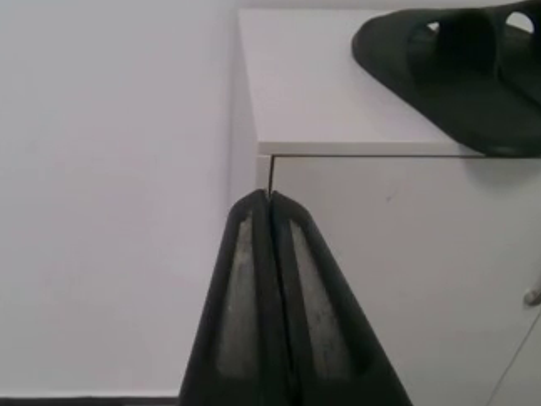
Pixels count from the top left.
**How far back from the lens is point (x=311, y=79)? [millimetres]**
393 mm

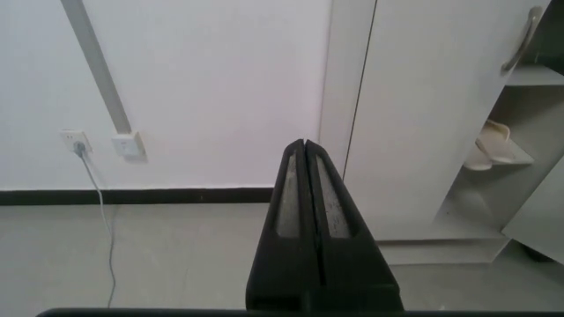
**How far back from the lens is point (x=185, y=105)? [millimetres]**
716 mm

